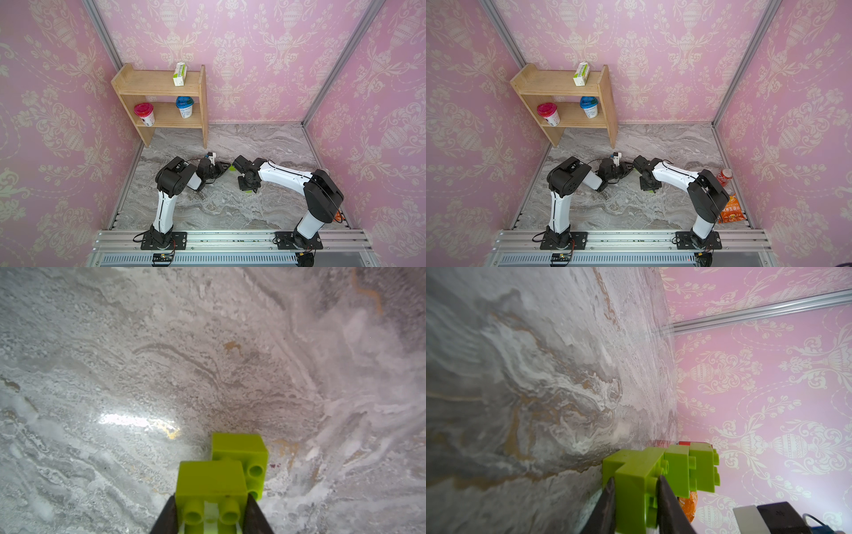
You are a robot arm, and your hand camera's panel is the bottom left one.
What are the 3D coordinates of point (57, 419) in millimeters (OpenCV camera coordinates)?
(-100, 12, 118)

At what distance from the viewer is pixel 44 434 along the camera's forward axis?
0.397 feet

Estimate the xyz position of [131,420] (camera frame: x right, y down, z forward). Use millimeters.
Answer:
(-52, 12, 119)

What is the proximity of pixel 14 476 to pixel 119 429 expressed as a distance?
89mm

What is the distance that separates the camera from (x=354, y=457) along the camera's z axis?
0.13 meters

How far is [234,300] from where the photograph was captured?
0.320 feet

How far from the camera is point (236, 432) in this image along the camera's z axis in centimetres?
12.3

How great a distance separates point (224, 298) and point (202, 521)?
0.337 feet

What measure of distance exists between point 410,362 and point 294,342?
0.225 feet

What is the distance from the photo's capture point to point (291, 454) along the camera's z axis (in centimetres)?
12.8

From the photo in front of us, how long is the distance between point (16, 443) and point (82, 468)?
0.04 metres

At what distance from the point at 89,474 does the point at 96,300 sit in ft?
0.35

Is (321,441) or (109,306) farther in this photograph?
(321,441)

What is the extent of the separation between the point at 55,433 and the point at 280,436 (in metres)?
0.15

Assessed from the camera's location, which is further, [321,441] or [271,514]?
[271,514]

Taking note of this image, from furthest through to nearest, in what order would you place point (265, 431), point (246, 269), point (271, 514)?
point (271, 514) → point (265, 431) → point (246, 269)

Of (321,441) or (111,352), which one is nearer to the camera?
(111,352)

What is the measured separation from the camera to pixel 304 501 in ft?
0.47

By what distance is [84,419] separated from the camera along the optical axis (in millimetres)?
118

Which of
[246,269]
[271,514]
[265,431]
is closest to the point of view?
[246,269]

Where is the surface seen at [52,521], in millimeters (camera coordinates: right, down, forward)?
(-127, 89, 146)

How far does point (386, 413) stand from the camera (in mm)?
120

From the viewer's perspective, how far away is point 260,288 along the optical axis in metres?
0.10
